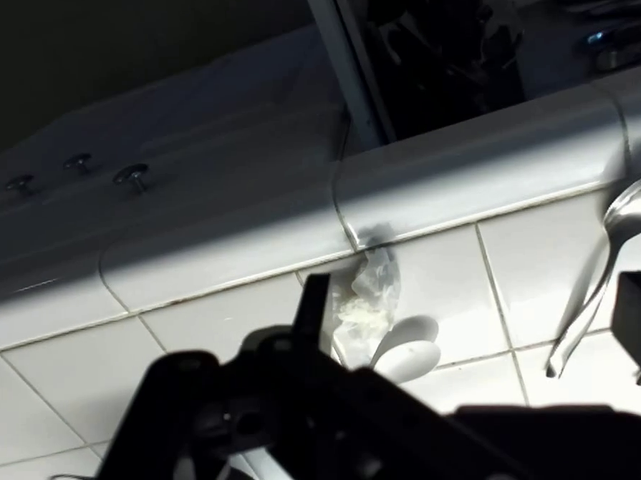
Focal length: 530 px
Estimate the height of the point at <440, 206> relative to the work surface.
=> 0.0 centimeters
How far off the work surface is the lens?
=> 25.6 centimeters
